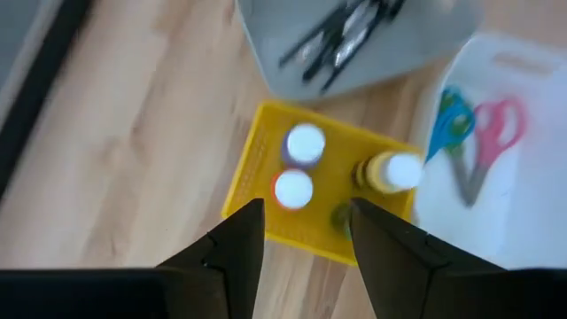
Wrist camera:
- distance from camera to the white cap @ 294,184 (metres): 0.20
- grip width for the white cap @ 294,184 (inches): 1
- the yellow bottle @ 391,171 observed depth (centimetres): 21
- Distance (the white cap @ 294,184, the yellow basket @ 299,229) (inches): 4
